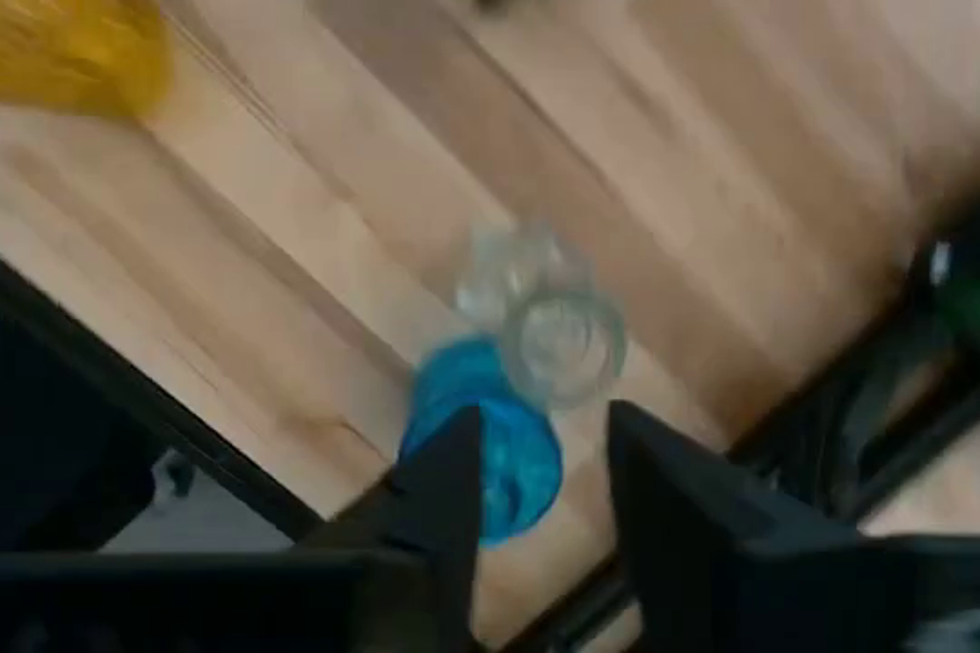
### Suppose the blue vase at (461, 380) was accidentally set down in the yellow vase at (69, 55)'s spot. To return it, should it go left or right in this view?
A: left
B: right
B

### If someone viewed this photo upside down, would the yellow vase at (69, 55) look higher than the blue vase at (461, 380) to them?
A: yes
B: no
B

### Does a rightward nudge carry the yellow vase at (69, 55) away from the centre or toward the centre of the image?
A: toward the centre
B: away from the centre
A

